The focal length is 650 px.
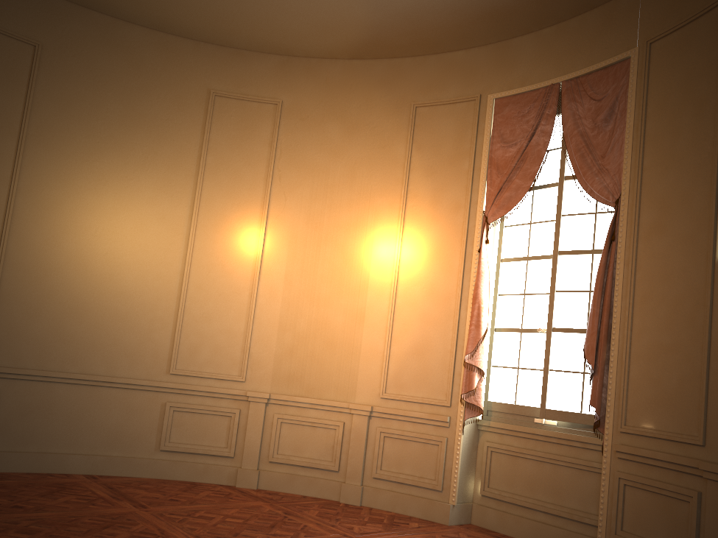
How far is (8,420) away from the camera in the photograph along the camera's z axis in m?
5.70

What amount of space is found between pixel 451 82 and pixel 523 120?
0.91 metres

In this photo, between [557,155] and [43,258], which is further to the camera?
[43,258]

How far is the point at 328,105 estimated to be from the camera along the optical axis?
21.7 feet

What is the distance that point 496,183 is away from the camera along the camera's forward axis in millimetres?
5660

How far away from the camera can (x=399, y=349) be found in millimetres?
5904

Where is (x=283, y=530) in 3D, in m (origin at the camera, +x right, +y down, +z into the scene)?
(-0.54, 1.87, 4.60)

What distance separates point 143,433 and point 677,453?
4543 millimetres

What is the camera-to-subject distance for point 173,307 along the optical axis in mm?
6289

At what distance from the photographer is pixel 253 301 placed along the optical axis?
20.8 feet

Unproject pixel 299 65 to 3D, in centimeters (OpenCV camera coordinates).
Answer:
(-60, -205, 673)

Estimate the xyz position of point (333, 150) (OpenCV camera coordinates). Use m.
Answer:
(-0.24, -1.17, 6.52)

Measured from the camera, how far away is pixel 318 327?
20.4ft

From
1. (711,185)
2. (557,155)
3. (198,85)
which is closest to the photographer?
(711,185)

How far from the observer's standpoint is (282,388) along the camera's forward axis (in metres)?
6.18

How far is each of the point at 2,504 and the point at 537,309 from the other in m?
4.25

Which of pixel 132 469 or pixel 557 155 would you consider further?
pixel 132 469

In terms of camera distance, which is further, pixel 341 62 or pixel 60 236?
pixel 341 62

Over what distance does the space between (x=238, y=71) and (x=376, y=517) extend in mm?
4478

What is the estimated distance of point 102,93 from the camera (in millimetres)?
6322

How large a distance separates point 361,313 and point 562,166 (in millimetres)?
2215

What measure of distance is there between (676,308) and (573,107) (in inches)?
78.0

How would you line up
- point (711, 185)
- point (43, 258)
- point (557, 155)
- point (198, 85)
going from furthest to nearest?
point (198, 85) > point (43, 258) > point (557, 155) > point (711, 185)
